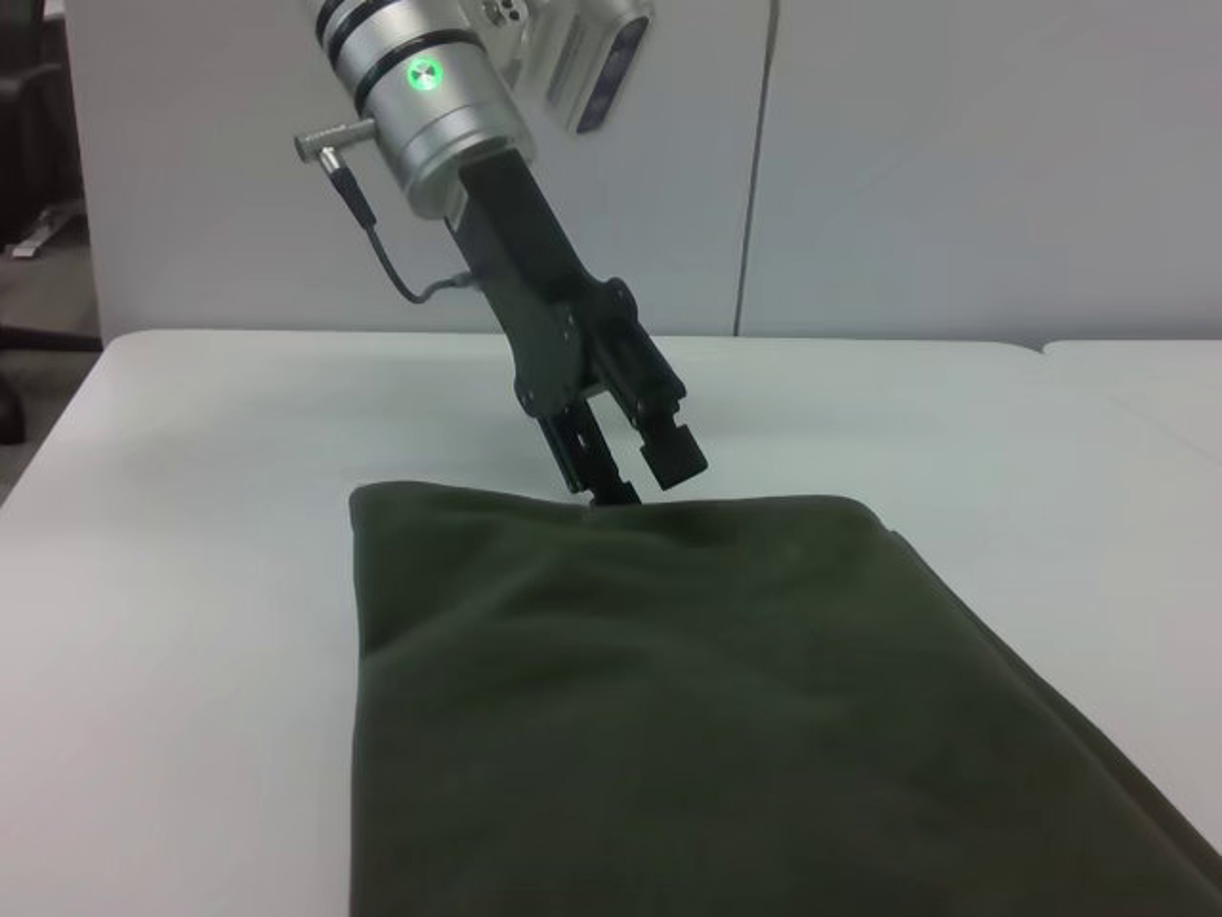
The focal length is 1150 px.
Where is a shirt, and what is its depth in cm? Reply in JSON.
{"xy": [688, 709], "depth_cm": 37.1}
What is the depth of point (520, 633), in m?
0.403
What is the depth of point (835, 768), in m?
0.348
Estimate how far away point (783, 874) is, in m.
0.307
